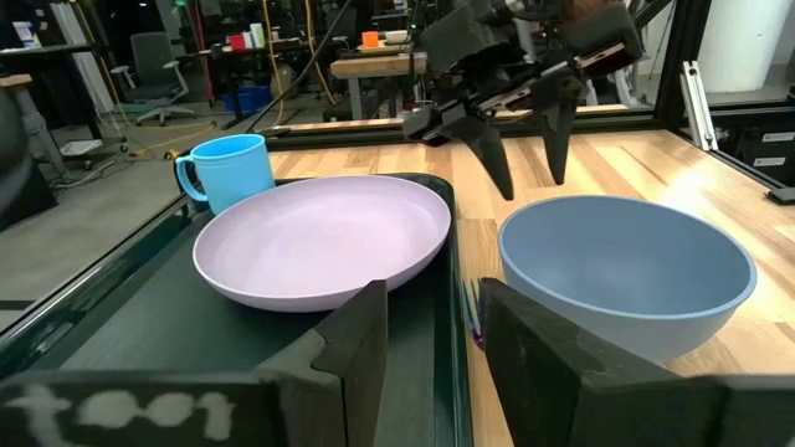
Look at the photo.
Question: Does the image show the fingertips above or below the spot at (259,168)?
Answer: below

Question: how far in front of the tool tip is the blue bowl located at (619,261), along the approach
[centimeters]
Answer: 19.6 centimeters

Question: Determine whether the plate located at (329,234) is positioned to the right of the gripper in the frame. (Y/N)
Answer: N

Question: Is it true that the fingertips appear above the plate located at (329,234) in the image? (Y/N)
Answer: N

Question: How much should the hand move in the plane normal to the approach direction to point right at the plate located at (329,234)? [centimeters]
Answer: left 9.1 centimeters, down 10.6 centimeters

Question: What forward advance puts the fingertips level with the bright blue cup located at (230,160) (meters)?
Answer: 0.360 meters

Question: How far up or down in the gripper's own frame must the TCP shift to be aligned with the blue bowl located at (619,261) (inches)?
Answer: down 3.2 inches

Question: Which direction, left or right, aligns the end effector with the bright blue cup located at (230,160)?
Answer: left

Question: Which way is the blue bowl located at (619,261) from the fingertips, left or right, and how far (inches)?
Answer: right 6.5 inches

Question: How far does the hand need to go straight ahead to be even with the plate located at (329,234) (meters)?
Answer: 0.323 meters

